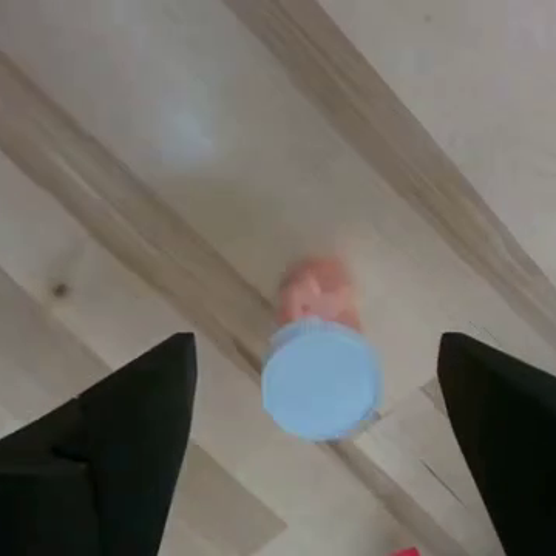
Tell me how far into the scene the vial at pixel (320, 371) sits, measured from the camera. 11.1 centimetres
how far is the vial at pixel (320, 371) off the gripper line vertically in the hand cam down: 0.2 centimetres
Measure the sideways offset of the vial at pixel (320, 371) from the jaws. left: 0.2 centimetres
